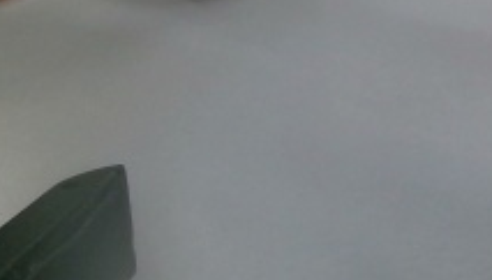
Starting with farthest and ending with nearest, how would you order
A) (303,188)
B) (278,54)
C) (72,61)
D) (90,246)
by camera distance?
(72,61)
(278,54)
(303,188)
(90,246)

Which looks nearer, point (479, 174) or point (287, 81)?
point (479, 174)

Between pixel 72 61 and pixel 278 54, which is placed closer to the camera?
pixel 278 54

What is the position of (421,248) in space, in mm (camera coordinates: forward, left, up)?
(140, -51, -32)

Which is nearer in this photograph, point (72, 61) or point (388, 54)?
point (388, 54)

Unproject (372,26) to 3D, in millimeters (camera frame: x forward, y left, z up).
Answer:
(227, -59, 52)

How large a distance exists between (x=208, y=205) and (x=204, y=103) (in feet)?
0.174

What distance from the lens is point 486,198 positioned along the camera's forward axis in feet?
0.487

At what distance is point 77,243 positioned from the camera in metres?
0.074

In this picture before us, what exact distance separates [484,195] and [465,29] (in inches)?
3.78

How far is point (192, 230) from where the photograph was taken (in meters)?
0.160

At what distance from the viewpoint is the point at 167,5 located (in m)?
0.269

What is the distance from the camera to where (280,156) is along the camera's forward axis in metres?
0.177

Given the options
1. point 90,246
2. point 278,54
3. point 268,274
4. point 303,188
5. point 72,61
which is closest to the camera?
point 90,246

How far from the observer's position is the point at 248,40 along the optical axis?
0.234 m

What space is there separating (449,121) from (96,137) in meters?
0.133

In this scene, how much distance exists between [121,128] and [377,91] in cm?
10.1

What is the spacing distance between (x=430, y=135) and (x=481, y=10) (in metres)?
0.090

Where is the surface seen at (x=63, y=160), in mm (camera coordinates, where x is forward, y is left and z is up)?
(194, 66, -8)

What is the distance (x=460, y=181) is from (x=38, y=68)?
0.191m

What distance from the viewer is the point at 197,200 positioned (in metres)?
0.169

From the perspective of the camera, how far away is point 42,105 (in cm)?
22.1

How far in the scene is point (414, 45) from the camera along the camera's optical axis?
0.695 feet
